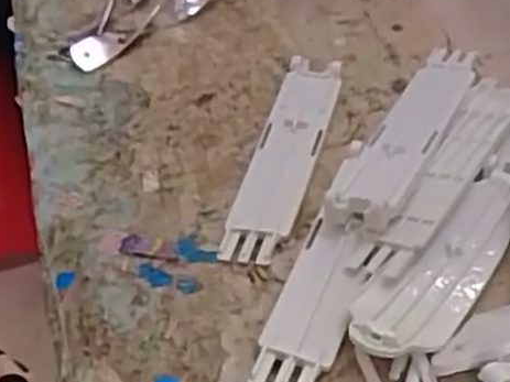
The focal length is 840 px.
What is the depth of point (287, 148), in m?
0.513
